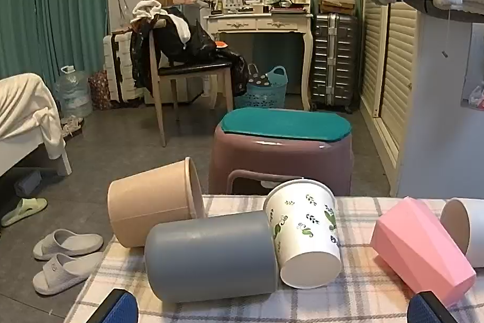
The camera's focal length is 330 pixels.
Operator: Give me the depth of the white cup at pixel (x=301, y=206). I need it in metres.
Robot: 0.288 m
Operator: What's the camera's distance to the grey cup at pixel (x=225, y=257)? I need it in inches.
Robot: 9.6 in
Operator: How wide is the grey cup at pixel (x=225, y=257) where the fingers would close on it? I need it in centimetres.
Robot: 6.7 cm
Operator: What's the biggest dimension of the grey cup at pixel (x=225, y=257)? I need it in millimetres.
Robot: 102 mm
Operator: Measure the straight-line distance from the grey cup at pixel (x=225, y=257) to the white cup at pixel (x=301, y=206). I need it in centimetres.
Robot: 8.5 cm
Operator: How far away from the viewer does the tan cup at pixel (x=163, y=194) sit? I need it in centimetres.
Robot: 29.4 cm
